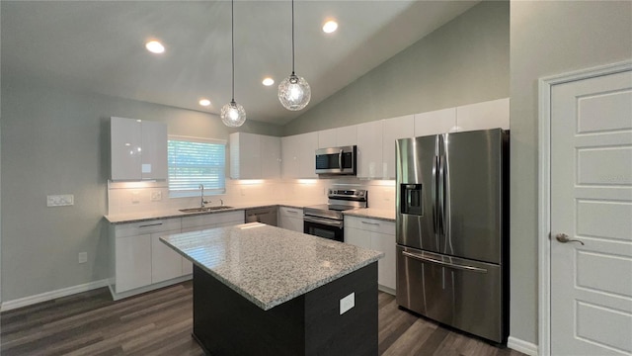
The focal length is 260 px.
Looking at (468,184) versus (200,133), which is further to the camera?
(200,133)

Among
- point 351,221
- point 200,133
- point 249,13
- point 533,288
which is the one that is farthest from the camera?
point 200,133

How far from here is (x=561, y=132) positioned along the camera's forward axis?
6.23 feet

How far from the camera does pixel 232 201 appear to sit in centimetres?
457

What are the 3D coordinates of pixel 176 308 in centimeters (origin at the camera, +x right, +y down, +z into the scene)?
(-153, 142, 281)

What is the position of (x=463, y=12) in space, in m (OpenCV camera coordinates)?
(1.74, -1.95, 3.02)

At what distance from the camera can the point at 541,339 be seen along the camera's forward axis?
6.53 feet

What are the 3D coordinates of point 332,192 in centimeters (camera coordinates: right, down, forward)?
(28, 24, 436)

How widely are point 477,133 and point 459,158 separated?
0.81 feet

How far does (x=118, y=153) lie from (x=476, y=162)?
155 inches

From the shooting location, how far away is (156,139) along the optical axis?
3.46 m

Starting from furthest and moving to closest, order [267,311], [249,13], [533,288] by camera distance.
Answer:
1. [249,13]
2. [533,288]
3. [267,311]

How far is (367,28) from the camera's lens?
296 cm

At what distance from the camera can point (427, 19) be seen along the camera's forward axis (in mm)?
3031

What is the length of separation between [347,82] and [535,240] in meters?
3.22

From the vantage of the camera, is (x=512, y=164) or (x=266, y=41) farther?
(x=266, y=41)

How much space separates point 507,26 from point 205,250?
3.63 metres

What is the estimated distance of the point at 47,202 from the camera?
2.95 m

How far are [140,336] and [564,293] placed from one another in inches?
138

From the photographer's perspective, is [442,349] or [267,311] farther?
[442,349]

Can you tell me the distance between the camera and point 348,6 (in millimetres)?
2594

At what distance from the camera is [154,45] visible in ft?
8.63

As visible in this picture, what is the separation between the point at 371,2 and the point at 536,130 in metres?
1.91
